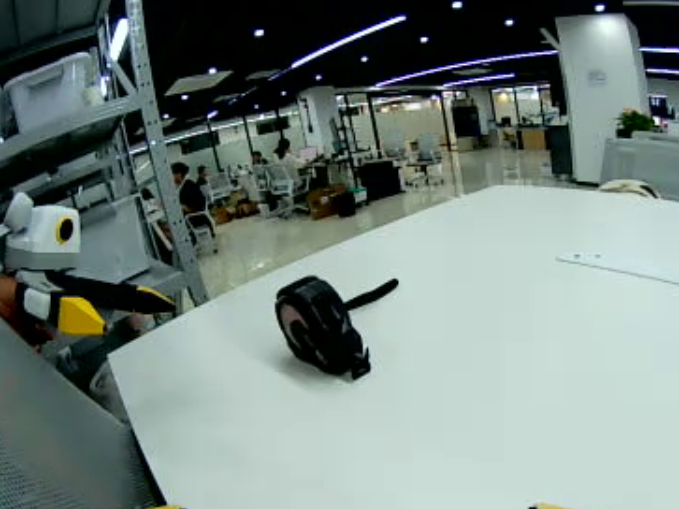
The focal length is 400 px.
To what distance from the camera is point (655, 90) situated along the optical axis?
15.307 feet

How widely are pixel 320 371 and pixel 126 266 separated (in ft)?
3.416

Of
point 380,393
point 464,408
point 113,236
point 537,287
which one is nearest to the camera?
point 464,408

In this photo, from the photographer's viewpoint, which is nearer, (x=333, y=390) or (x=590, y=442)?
(x=590, y=442)

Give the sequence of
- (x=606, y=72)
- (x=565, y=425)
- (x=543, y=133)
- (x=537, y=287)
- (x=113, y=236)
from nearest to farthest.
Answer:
(x=565, y=425)
(x=537, y=287)
(x=113, y=236)
(x=606, y=72)
(x=543, y=133)

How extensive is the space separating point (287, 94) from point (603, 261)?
251.44 inches

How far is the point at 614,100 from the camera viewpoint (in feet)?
12.906

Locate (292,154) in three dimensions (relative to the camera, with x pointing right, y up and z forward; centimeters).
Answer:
(-71.8, 155.3, 594.3)

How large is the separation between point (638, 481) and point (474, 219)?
0.705 metres

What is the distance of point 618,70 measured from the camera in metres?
3.785

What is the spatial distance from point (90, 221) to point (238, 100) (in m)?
5.555

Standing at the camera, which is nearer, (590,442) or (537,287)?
(590,442)

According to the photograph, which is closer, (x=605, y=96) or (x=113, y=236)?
(x=113, y=236)

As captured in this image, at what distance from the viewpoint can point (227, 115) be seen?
5976 millimetres

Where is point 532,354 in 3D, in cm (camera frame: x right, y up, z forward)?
(17.8, -8.7, 32.5)

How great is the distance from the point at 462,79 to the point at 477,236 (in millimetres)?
6089

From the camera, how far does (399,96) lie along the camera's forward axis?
595.8 centimetres

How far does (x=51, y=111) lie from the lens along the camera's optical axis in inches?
35.57

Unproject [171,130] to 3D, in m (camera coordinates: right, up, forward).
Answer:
(-2.681, 2.088, 5.772)

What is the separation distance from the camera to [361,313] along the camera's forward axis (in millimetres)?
489

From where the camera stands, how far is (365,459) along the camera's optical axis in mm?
252

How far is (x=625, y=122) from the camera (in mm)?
2704

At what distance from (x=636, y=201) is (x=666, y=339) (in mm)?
715
